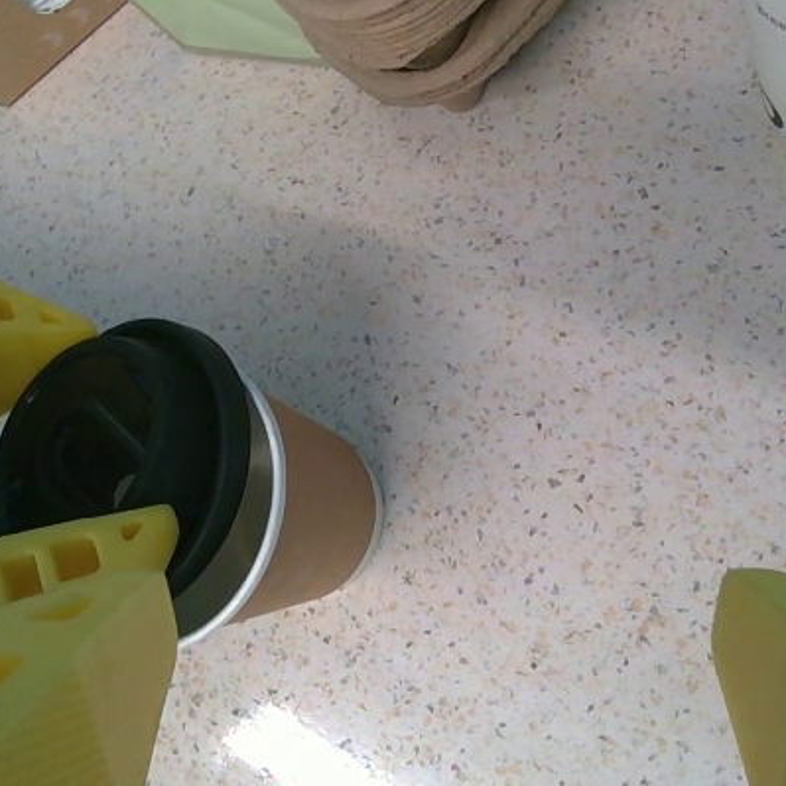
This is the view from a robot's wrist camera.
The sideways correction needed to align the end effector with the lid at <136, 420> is three inches to the left.
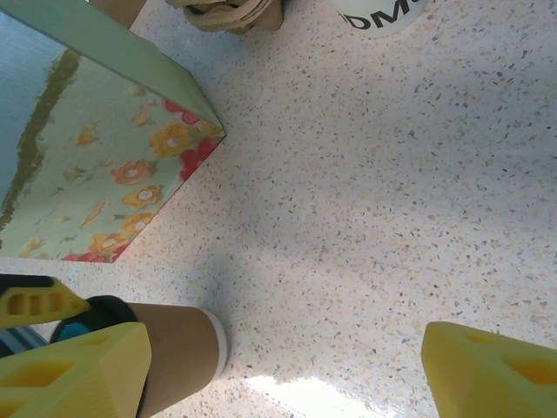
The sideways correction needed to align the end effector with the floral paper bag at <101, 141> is six inches to the left.
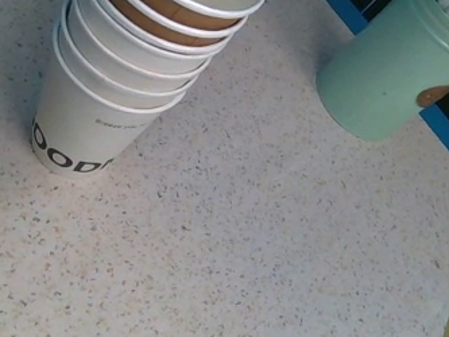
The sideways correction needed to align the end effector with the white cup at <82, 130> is three inches to the left.
